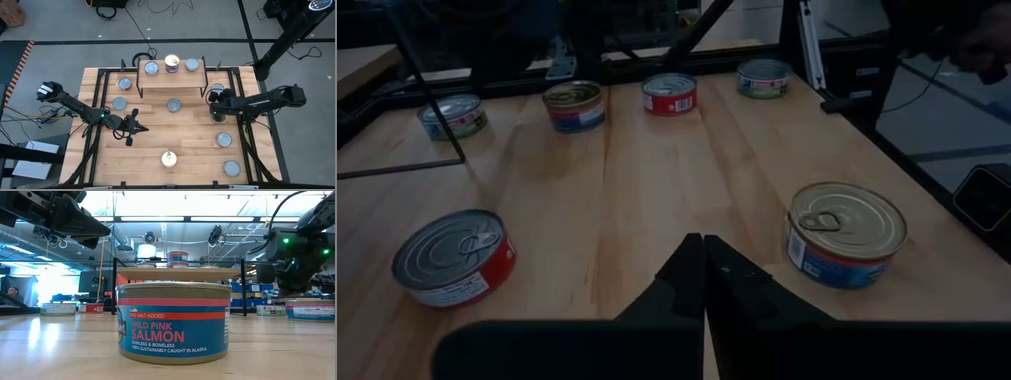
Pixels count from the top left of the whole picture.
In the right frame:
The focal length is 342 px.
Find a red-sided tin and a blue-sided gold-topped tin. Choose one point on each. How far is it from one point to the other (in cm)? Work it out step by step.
Red-sided tin: pixel (453, 257), depth ≈ 27.6 cm
Blue-sided gold-topped tin: pixel (846, 232), depth ≈ 25.8 cm
Difference in the image plane ≈ 31.2 cm
Depth difference = 27.6 - 25.8 = 1.8 cm
Total distance = √(difference in the image plane² + depth difference²) = √(31.2² + 1.8²) = 31.3 cm
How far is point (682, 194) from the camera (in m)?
0.365
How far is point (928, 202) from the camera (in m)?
0.336
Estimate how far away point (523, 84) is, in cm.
59.3
